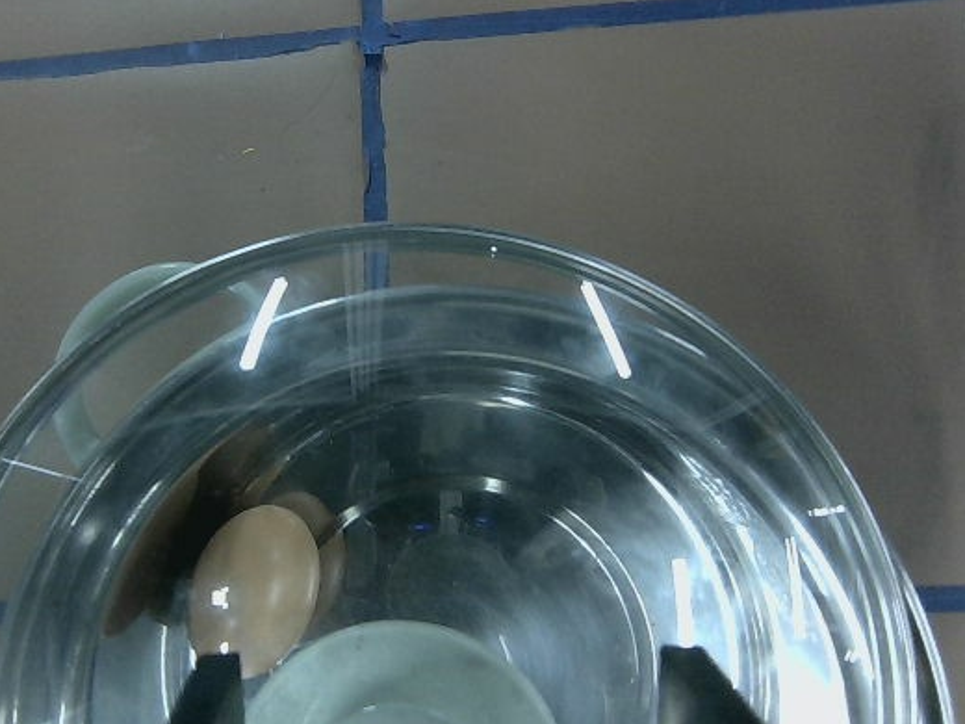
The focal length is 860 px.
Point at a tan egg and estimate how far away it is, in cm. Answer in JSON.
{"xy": [257, 576], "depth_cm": 28.0}
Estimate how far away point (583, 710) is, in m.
0.298
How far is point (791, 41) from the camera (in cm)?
34.2
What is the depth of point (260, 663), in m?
0.283
